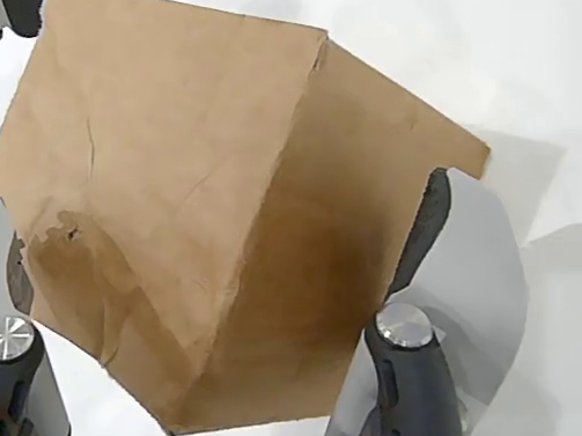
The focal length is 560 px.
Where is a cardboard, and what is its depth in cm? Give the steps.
Position in the image: (210, 185)
Edges: (90, 353), (298, 26)
Apparent size = √((298 - 90)² + (353 - 26)²) = 388 px
Actual size ≈ 7.4 cm
Distance from the camera = focal length · actual size / apparent size = 560 · 7.4 / 388 = 10.7 cm
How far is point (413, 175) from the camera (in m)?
0.116
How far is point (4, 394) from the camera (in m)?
0.078
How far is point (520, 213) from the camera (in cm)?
13.9
